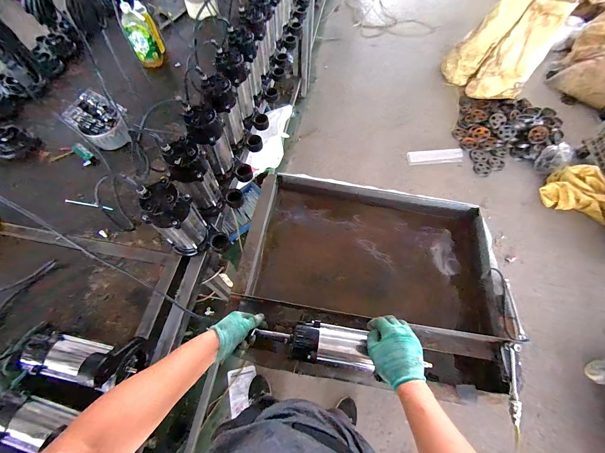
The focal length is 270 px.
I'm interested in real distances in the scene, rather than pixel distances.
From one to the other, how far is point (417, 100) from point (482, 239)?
66.49 inches

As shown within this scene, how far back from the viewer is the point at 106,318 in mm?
657

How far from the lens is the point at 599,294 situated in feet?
5.08

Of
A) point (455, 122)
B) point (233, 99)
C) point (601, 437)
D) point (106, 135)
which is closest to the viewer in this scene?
point (233, 99)

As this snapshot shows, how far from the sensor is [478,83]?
209.7cm

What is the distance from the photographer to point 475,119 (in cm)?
201.5

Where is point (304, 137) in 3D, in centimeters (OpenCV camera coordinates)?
(1.8, -67.0, 200.3)

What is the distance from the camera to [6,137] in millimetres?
892

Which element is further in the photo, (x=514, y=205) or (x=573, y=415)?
(x=514, y=205)

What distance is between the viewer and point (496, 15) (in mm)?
1821

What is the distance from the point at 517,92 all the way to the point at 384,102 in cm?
98.0

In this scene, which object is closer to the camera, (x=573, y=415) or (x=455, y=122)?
(x=573, y=415)

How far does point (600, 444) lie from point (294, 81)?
8.779 ft

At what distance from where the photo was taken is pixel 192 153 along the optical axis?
641 millimetres

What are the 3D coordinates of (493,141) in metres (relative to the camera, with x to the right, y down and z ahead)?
(1.373, -0.614, 1.915)

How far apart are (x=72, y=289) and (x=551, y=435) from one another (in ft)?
6.90

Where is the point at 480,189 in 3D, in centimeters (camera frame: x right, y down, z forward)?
(123.1, -25.6, 183.9)

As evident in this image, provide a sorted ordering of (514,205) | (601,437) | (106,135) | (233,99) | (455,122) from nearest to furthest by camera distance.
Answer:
(233,99)
(106,135)
(601,437)
(514,205)
(455,122)

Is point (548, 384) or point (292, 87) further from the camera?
point (292, 87)

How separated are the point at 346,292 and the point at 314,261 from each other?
0.15 metres

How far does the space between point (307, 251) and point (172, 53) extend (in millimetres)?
1129

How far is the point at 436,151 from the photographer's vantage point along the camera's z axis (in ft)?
6.51

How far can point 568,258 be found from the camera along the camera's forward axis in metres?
1.65
